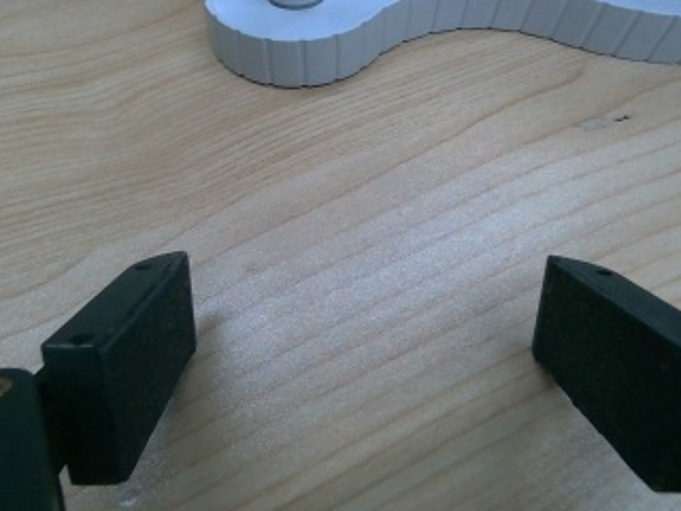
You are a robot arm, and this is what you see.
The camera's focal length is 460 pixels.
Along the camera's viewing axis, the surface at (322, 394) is 10.0 cm out.
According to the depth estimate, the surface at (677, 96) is 14.7 cm from the camera.
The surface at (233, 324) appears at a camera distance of 10.6 cm.
